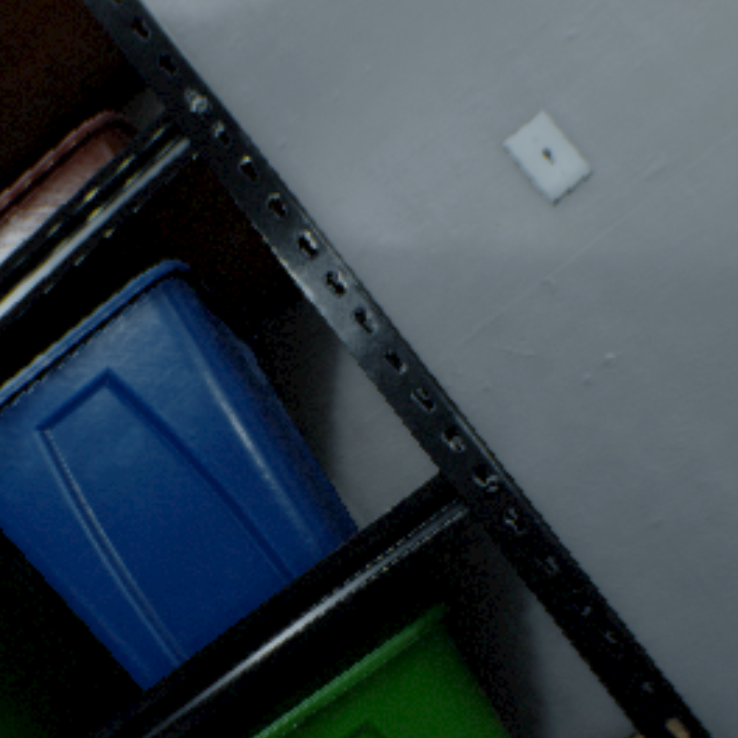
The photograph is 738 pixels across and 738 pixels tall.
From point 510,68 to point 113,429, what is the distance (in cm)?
95

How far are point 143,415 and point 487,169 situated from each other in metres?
0.81

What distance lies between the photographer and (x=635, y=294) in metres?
1.49

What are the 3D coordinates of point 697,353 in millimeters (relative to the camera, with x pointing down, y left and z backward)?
(-8, -500, -1464)

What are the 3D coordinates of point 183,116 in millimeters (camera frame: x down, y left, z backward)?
(-249, 196, -970)

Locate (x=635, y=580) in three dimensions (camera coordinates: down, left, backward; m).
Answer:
(0.34, -0.42, -1.42)

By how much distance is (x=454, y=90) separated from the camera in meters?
1.59

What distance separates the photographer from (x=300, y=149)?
161cm

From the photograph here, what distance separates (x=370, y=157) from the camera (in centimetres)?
159

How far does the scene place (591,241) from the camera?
4.97 ft

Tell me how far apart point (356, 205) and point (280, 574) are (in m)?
0.80

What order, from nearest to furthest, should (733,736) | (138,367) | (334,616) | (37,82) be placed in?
(334,616)
(138,367)
(733,736)
(37,82)

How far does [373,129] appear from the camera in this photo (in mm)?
1596

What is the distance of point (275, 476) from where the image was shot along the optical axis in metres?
0.96

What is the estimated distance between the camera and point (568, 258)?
4.97ft

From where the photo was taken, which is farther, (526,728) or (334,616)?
(526,728)

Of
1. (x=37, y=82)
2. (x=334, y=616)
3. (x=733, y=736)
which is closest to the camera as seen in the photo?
(x=334, y=616)

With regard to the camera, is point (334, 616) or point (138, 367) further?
point (138, 367)

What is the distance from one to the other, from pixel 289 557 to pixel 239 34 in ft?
3.45

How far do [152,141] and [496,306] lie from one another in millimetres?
708

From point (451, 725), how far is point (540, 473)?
2.09ft

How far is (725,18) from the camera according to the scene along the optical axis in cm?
154

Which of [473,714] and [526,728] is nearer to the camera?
[473,714]
